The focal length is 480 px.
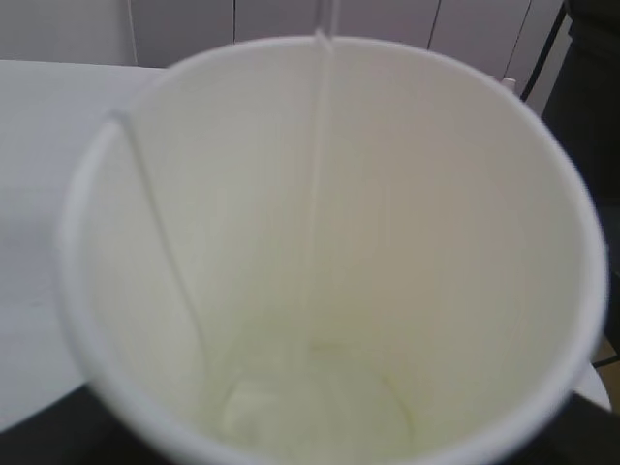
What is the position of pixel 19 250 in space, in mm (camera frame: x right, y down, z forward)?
(-166, 19, 275)

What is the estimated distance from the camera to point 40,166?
13.57 inches

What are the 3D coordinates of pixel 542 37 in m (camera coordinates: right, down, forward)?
(1.026, -0.794, 2.129)

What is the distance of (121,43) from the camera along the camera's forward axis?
64.10 inches

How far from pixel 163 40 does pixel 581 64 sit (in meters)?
1.70

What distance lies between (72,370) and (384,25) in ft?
6.16

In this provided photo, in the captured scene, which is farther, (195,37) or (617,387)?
(195,37)

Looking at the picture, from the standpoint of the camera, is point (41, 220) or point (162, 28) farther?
point (162, 28)

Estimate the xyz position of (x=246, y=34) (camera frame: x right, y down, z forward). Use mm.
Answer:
(-233, -669, 1757)

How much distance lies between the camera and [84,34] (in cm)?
139.5

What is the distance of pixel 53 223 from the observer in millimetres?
296

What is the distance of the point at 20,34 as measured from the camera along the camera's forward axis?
114.2 cm

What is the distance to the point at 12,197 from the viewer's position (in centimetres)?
31.2

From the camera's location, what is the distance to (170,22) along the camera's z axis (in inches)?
66.40

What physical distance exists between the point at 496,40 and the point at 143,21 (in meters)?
1.44

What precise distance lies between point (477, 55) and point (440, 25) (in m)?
0.27

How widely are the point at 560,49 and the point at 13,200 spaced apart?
224.5 cm

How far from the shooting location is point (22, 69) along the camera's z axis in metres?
0.48

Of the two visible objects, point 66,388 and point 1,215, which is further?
point 1,215

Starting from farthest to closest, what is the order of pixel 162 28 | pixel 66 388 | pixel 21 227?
pixel 162 28
pixel 21 227
pixel 66 388

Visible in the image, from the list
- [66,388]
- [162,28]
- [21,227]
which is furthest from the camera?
[162,28]

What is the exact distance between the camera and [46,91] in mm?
443

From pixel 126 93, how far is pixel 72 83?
5.5 cm
